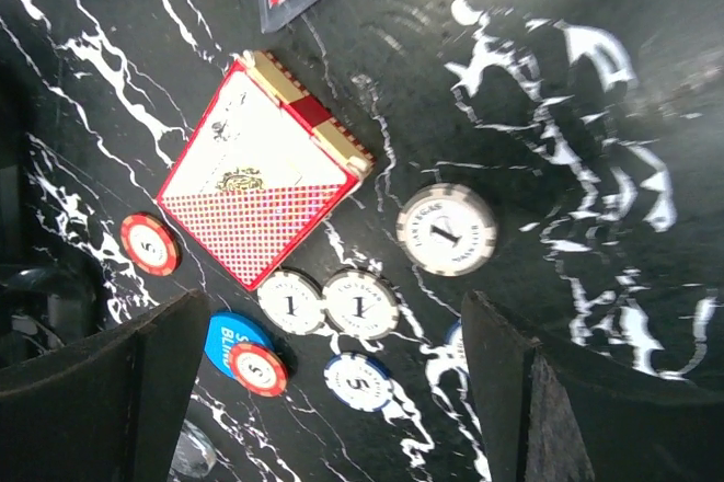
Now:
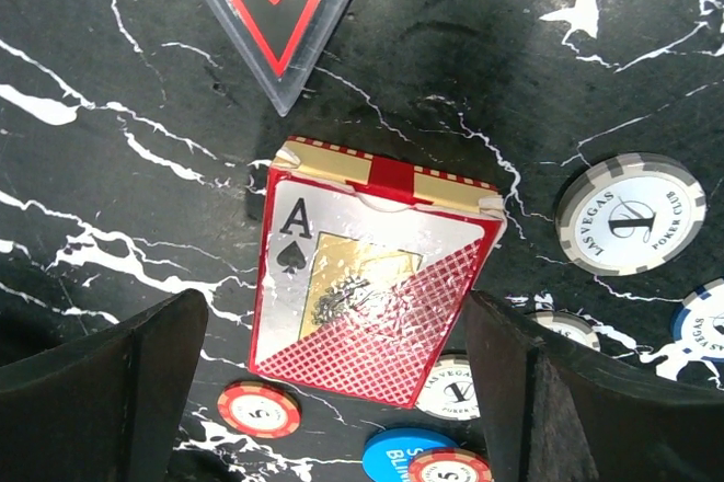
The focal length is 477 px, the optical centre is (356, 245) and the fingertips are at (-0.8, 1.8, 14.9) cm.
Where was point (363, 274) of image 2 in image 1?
[261, 169]
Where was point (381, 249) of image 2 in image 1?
[279, 156]
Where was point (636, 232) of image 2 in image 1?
[445, 243]
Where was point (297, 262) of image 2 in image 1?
[224, 135]
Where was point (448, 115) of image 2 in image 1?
[367, 96]
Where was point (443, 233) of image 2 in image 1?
[321, 167]
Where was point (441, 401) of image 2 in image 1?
[277, 307]
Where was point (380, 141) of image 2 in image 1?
[319, 88]
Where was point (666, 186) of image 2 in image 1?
[473, 220]
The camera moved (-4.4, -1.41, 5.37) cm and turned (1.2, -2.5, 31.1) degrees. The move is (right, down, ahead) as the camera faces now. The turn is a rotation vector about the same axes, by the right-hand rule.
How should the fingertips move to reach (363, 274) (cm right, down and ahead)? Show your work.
In image 1: (261, 169)
Lens distortion: small
Without the rotation = (261, 169) rotated by (-1.2, 2.5, -31.1) degrees = (259, 233)
Parallax in x = 259 - 363 = -104 px
Pixels from centre = 259 - 356 = -97 px
Depth = (focal length * move right - pixels from centre * move ahead) / parallax = (477 * (-4.4) - (-97) * 5.37) / (-104) = (-2098.8 - (-520.89)) / (-104) = -1577.91 / (-104) = 15.2 cm
Right of the camera = (x - centre x) * depth / focal length = (363 - 356) * 15.2 / 477 = 0.2 cm
Down from the camera = (y - centre y) * depth / focal length = (274 - 245) * 15.2 / 477 = 0.9 cm
Offset = (right, down, depth) - fingertips = (0.2, 0.9, 15.2) - (-0.8, 1.8, 14.9) = (1.0, -0.9, 0.3) cm
Between the fingers? maybe
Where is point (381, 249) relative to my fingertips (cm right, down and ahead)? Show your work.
In image 1: (279, 156)
Lens distortion: small
Without the rotation = (279, 156) rotated by (-1.2, 2.5, -31.1) degrees = (268, 213)
Parallax in x = 268 - 381 = -113 px
Pixels from centre = 268 - 356 = -88 px
Depth = (focal length * move right - pixels from centre * move ahead) / parallax = (477 * (-4.4) - (-88) * 5.37) / (-113) = (-2098.8 - (-472.56)) / (-113) = -1626.24 / (-113) = 14.4 cm
Right of the camera = (x - centre x) * depth / focal length = (381 - 356) * 14.4 / 477 = 0.8 cm
Down from the camera = (y - centre y) * depth / focal length = (249 - 245) * 14.4 / 477 = 0.1 cm
Offset = (right, down, depth) - fingertips = (0.8, 0.1, 14.4) - (-0.8, 1.8, 14.9) = (1.6, -1.7, -0.5) cm
Between the fingers? maybe
